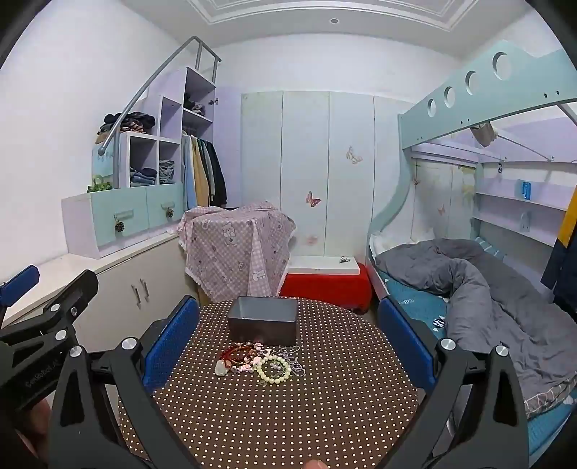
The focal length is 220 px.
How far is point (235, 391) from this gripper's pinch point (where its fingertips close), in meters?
0.295

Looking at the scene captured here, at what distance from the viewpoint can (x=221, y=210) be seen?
1519 mm

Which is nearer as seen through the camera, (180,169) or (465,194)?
(180,169)

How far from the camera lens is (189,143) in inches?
51.72

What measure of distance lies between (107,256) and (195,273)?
1.948 ft

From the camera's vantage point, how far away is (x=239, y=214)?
137.4 cm

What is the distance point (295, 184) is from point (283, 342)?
5.045 ft

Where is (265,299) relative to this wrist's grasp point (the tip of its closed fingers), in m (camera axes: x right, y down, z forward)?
(-0.051, 0.112, 0.366)

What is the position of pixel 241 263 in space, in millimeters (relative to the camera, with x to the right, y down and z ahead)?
(-254, 159, 1218)

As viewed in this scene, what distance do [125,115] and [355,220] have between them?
1797 mm

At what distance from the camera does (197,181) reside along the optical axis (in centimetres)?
139.8

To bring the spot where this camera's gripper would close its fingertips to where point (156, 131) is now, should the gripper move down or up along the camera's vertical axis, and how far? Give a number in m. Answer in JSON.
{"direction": "up", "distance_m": 0.633}

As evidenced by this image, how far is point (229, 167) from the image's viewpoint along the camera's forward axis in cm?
176.7

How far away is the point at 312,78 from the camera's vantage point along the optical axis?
62.52 inches

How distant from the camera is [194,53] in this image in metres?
1.591

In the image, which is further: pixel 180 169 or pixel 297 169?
pixel 297 169

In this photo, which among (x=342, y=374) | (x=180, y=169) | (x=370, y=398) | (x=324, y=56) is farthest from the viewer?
(x=324, y=56)

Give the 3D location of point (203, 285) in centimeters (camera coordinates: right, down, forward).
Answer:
(-52.1, 31.3, 129.5)

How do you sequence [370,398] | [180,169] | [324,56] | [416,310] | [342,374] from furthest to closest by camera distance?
[324,56] → [180,169] → [416,310] → [342,374] → [370,398]

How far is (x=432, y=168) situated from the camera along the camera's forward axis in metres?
1.602

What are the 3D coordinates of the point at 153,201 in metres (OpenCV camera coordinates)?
(-0.738, -0.186, 1.065)

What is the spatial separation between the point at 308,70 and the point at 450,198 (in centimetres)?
173.1

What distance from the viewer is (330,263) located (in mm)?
1734

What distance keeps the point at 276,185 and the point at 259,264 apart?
87.7 cm

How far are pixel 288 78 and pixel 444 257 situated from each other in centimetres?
188.8

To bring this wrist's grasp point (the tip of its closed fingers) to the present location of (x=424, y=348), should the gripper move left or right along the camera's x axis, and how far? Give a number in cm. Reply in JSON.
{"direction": "right", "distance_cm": 5.0}
